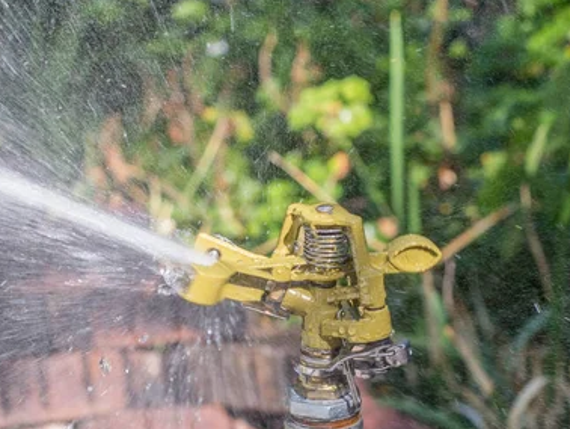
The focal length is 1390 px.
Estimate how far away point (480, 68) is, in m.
1.014
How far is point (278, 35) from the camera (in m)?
1.061
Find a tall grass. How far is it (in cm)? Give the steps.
Location: (397, 118)
Edges: (397, 11), (400, 222)
Size in the image = sqrt((400 - 397)^2 + (222 - 11)^2) = 211 px
Actual size ≈ 15.5 cm
Distance = focal length * actual size / size in the image = 1390 * 15.5 / 211 = 102.1 cm
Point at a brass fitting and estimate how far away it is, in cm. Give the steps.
Location: (318, 292)
Edges: (198, 246), (406, 346)
Size in the image = sqrt((406 - 198)^2 + (346 - 246)^2) = 231 px
Actual size ≈ 12.8 cm
Distance = focal length * actual size / size in the image = 1390 * 12.8 / 231 = 77.0 cm
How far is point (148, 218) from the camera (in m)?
1.089
